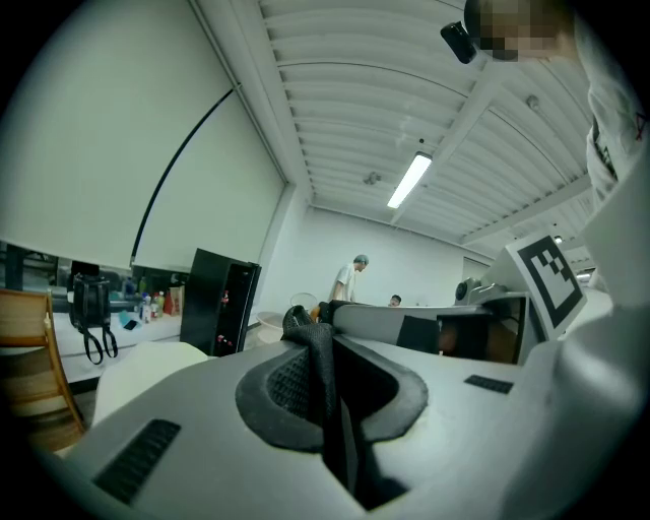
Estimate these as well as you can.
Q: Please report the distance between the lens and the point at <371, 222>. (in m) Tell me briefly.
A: Around 3.31 metres.
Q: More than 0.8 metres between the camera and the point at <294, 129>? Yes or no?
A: yes
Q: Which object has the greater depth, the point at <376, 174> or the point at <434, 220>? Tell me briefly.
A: The point at <434, 220> is more distant.
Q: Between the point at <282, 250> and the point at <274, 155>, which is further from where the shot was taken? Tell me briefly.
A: The point at <282, 250>, I'd say.
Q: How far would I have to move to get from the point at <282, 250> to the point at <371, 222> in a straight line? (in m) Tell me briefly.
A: Approximately 2.00 metres.
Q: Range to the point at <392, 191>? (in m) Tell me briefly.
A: Roughly 2.46 metres from the viewpoint.
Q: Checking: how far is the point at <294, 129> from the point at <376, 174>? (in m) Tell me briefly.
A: My estimate is 1.26 metres.
